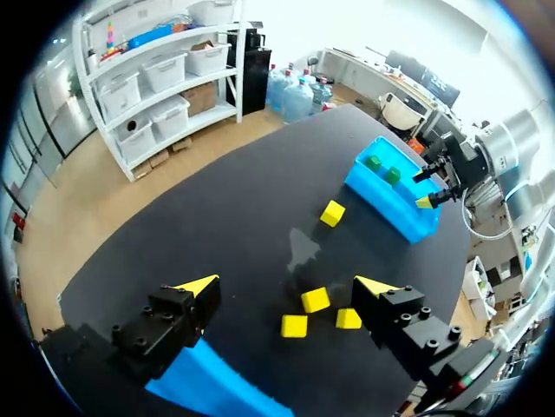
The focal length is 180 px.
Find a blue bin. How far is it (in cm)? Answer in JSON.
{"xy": [414, 223], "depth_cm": 30.2}
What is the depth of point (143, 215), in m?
0.27
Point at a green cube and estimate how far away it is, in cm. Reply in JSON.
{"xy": [373, 162], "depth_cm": 39.9}
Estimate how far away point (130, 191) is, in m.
1.04
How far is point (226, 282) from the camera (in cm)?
25.3
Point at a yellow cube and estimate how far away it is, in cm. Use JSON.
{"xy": [332, 215], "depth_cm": 30.9}
